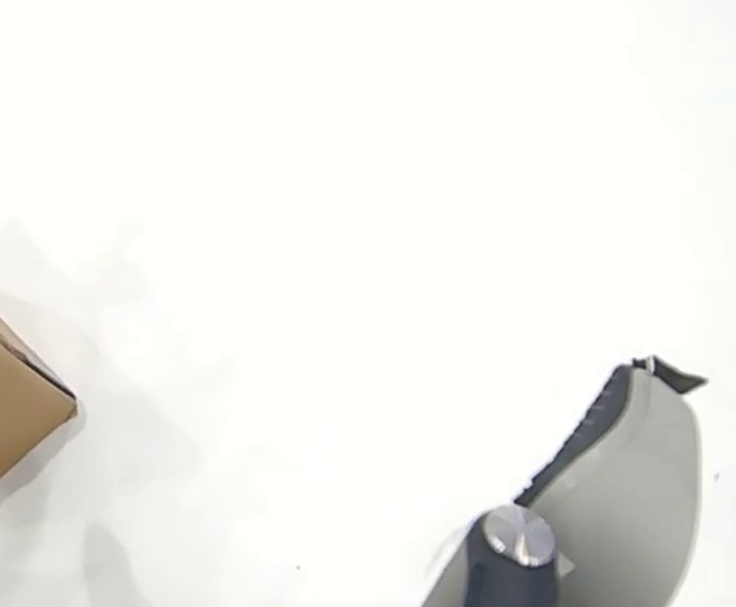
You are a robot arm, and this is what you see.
Question: Give the 3D distance separating the spot at pixel (614, 307) and the spot at pixel (35, 515).
(A) 13 centimetres
(B) 21 centimetres
(C) 36 centimetres
(D) 7 centimetres
Answer: B

Question: What's the depth of the spot at pixel (321, 392) in this frame?
(A) 23 centimetres
(B) 49 centimetres
Answer: A

Question: is the spot at pixel (614, 307) closer than 50 centimetres to the camera
(A) Yes
(B) No
Answer: A

